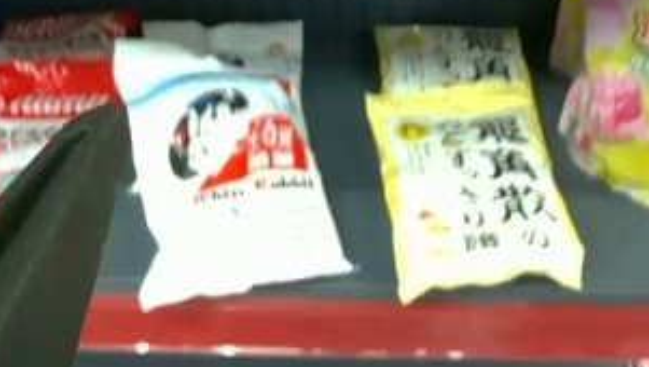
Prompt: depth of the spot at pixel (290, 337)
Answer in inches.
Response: 18.1

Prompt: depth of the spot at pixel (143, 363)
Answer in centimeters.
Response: 82.2

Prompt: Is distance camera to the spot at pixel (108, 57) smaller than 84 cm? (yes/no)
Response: yes

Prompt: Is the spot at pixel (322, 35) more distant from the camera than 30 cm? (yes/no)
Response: yes

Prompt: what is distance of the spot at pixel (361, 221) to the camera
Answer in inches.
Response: 19.5

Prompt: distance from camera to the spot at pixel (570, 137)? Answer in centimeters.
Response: 53.6

